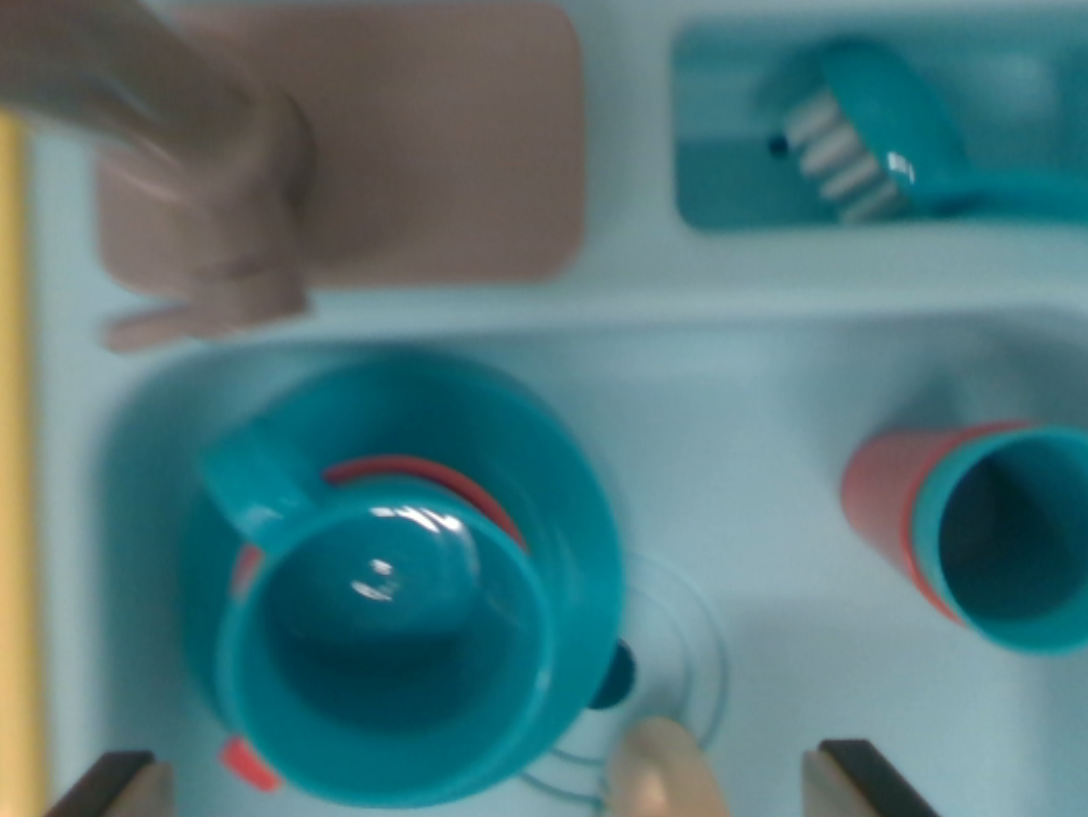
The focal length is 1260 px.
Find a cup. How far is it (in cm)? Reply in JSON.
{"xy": [1012, 521], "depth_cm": 27.4}
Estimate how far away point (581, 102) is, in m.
0.215
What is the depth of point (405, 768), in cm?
23.7
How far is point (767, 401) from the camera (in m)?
0.297
